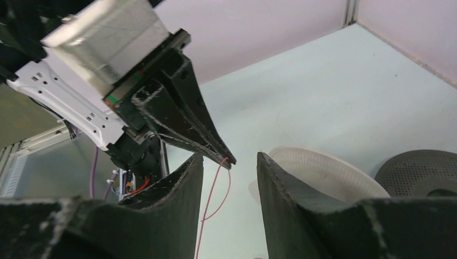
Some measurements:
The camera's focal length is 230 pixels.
[request] Suppose the photo fades out column by column, beginning on the left. Is the white perforated spool at (326,172) gone before the middle of the picture?
[reply] No.
[request] If the white perforated spool at (326,172) and the grey spool at (417,174) swapped places, on which side of the grey spool at (417,174) would the white perforated spool at (326,172) then be in the image, right or left?
[reply] Right.
